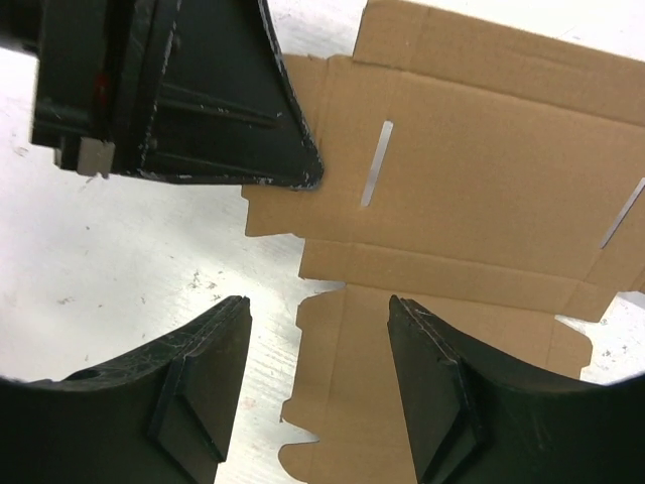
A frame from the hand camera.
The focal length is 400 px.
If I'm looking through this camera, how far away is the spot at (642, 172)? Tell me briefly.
181 millimetres or so.
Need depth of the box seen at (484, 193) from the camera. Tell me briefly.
About 182 millimetres from the camera.
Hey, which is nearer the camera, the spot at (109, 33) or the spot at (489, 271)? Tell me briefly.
The spot at (109, 33).
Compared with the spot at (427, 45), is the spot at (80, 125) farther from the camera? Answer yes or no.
no
